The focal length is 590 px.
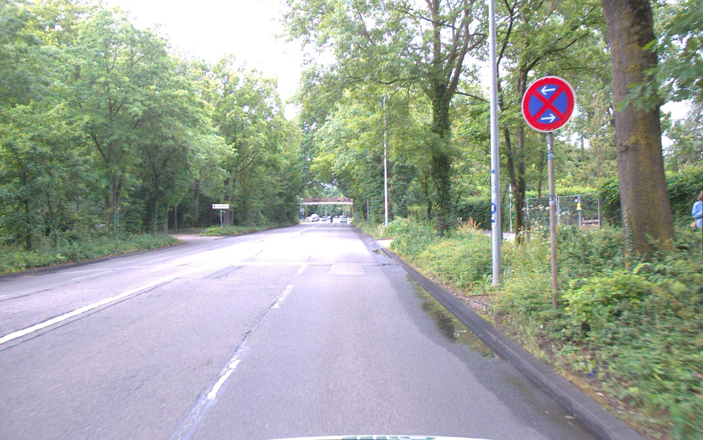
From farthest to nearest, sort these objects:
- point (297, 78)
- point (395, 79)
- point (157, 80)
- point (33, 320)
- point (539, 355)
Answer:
point (157, 80)
point (395, 79)
point (297, 78)
point (33, 320)
point (539, 355)

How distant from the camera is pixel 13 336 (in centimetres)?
731

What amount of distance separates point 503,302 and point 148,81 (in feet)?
80.7

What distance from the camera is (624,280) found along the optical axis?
19.5 ft

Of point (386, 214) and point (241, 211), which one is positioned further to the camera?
point (241, 211)

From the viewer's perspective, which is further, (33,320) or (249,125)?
(249,125)

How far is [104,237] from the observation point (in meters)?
28.4

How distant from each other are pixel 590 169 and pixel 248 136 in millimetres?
30789

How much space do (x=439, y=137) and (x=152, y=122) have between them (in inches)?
653

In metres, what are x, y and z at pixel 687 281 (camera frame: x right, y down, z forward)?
(2.87, 0.54, 5.14)

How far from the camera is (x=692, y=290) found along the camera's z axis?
558 centimetres

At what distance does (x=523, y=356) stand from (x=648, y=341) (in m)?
1.58

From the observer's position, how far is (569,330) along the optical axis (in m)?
6.24

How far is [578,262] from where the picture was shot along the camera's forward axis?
311 inches

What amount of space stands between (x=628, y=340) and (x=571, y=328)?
0.99 m

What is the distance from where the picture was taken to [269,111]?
58.8 meters

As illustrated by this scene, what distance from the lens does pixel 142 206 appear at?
108ft

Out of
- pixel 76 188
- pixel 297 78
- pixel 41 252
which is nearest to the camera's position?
pixel 297 78

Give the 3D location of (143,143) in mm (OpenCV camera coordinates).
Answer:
(-10239, -3350, 28333)

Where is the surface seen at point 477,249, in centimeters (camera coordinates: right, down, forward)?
(258, 69, 1269)

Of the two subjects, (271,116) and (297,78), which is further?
(271,116)

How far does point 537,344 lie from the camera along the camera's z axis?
6.23 metres

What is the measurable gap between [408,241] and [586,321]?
15.0m
